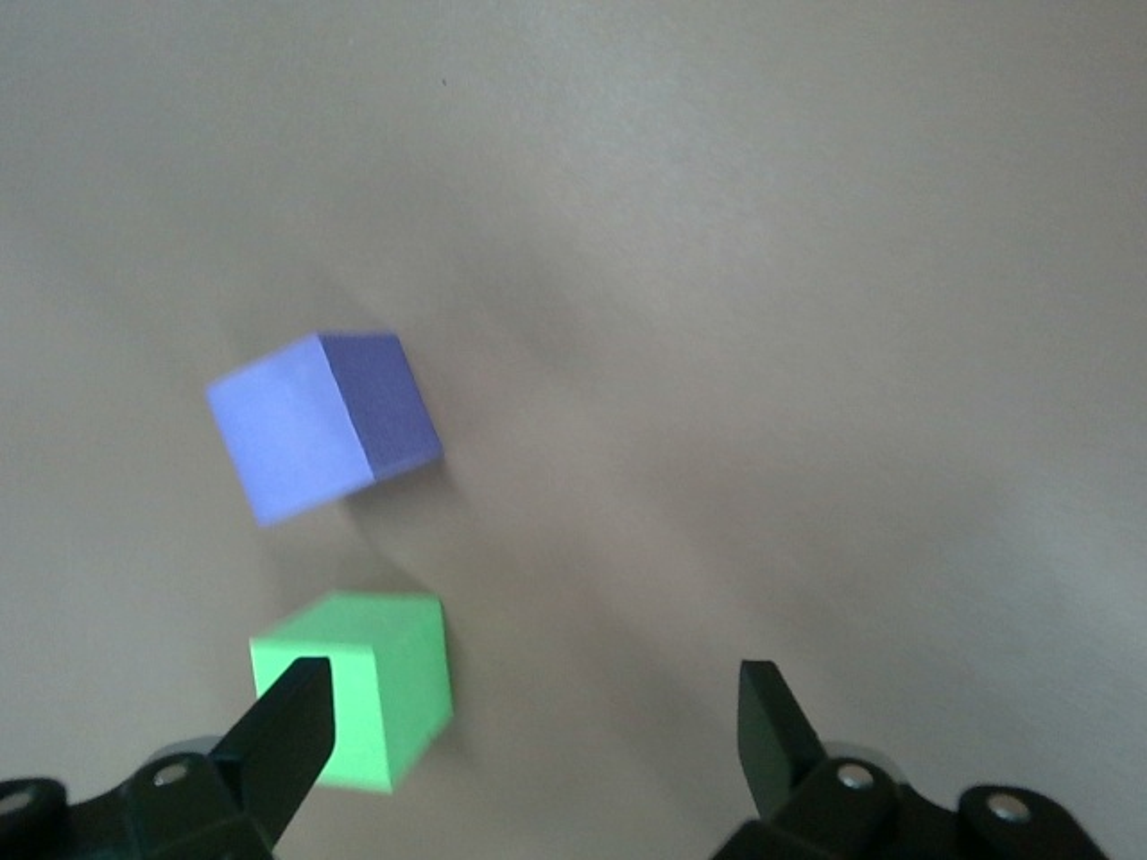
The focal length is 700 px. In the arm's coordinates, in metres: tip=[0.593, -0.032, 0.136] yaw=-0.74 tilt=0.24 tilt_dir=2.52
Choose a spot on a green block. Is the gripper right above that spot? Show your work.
Green block: pixel (384, 640)
Spot straight below the gripper: (634, 541)
Gap right in the picture ≈ -0.099 m
Gap up in the picture ≈ -0.034 m
Picture right, in the arm's axes = (cos(yaw), sin(yaw)) = (cos(-0.74), sin(-0.74)) = (0.738, -0.674)
Picture up, in the arm's axes = (-sin(yaw), cos(yaw)) = (0.674, 0.738)
Move = gap right × picture right + gap up × picture up = -0.099 × (0.738, -0.674) + (-0.034) × (0.674, 0.738) = (-0.096, 0.042) m
Target = tip + move = (0.593, -0.032) + (-0.096, 0.042) = (0.497, 0.010) m
Length of the move = √((-0.096)² + 0.042²) = 0.105 m
Lined up (within 0.02 m)? 0.105 ≥ 0.02, so no
